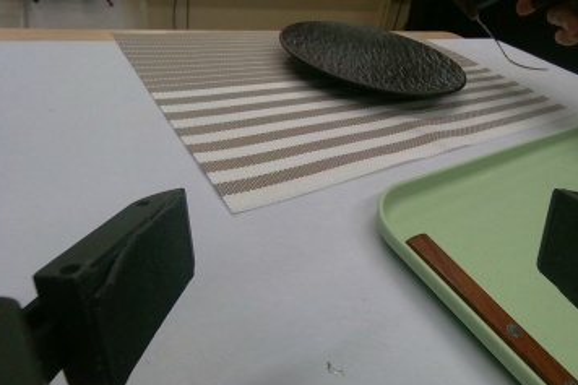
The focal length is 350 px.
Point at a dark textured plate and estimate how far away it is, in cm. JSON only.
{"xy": [374, 59], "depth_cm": 42.0}
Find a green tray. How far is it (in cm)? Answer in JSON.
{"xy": [474, 203], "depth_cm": 23.7}
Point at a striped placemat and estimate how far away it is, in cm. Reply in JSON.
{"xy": [286, 134], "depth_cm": 26.6}
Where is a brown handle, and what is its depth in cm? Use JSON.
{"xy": [518, 338], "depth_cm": 14.8}
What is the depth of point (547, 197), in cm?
26.3
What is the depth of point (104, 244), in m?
0.063
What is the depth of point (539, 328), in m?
0.169
